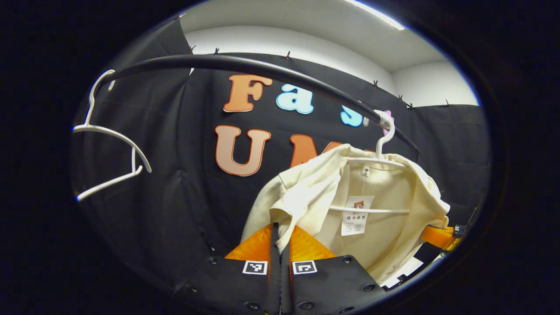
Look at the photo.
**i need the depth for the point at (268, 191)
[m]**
0.21 m

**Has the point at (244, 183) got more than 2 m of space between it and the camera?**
no

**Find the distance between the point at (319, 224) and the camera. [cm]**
14 cm

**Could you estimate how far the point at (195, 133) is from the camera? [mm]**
728 mm

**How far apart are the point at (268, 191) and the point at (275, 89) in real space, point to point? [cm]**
74 cm

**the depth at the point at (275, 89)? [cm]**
74 cm

